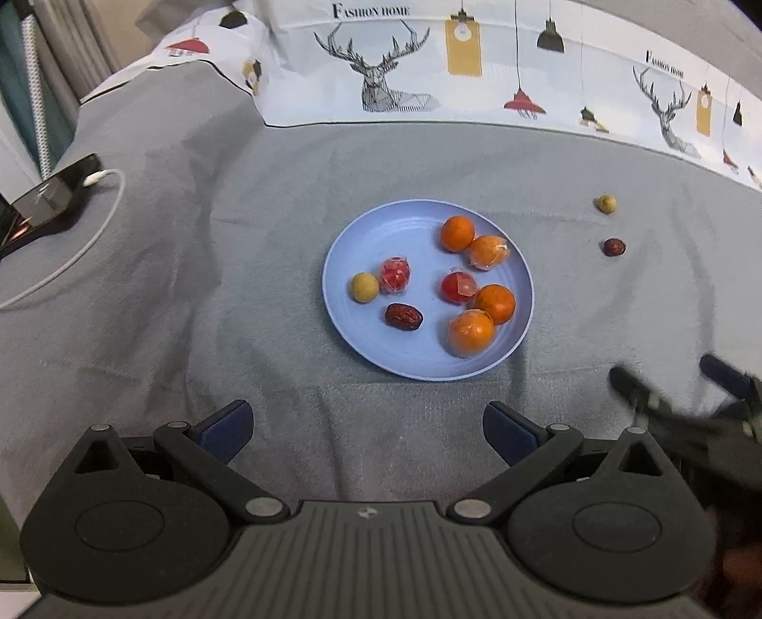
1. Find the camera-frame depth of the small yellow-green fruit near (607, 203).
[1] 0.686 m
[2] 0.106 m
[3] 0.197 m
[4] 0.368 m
[4]
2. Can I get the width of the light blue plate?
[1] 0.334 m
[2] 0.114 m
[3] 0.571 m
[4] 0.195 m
[4]
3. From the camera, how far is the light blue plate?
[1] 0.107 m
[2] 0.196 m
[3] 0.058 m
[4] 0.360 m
[4]
